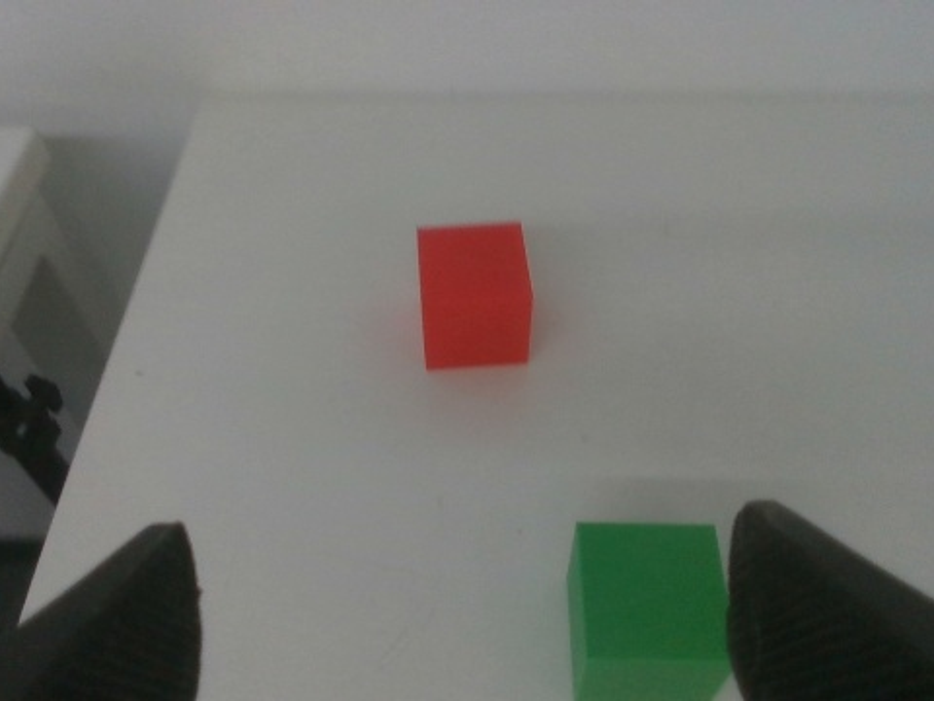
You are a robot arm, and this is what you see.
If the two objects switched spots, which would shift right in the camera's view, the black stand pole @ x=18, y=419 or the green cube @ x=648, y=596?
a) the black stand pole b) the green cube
a
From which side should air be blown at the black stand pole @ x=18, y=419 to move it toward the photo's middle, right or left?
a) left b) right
a
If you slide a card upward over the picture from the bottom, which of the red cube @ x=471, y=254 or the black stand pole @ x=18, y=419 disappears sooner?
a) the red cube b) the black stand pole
b
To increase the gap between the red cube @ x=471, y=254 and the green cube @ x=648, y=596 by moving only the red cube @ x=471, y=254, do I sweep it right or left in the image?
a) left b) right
a
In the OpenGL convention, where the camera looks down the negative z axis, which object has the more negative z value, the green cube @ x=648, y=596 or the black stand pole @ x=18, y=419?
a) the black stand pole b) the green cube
a
